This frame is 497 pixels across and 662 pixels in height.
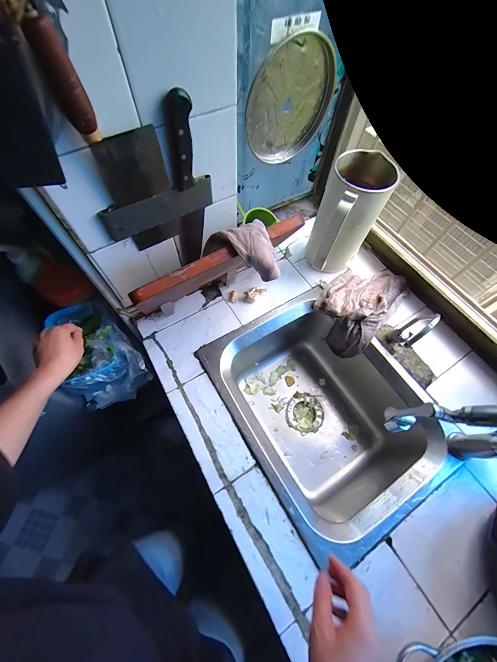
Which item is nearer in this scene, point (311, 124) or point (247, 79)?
point (247, 79)

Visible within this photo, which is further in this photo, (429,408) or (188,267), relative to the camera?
(188,267)

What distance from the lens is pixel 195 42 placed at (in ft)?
1.088

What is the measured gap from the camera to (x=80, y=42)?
0.261 m

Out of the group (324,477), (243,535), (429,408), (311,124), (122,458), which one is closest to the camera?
(429,408)

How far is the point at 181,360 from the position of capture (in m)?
0.610

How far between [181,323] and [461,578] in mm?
720

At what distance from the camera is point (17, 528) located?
3.162 ft

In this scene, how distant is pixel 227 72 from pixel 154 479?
1263 millimetres

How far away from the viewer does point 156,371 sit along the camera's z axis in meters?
0.592

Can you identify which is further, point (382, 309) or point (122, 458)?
point (122, 458)

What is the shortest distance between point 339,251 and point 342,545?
23.67 inches

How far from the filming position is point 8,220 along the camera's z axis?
0.762m

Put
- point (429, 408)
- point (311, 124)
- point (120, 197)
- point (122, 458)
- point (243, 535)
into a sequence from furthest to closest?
point (122, 458) > point (311, 124) > point (243, 535) > point (120, 197) > point (429, 408)

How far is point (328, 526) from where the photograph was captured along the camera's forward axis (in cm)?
48.1

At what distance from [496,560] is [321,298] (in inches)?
22.69

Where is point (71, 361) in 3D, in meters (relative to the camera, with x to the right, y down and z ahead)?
(-0.312, 0.054, 0.459)

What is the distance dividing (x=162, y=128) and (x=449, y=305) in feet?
2.229

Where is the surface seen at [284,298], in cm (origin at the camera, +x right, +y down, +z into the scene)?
(9.5, -8.4, 68.1)

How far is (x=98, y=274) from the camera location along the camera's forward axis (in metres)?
0.513

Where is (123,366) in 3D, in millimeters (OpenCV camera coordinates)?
(-304, 86, 632)

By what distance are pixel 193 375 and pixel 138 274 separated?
25.3 cm

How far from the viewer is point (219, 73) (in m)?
0.364
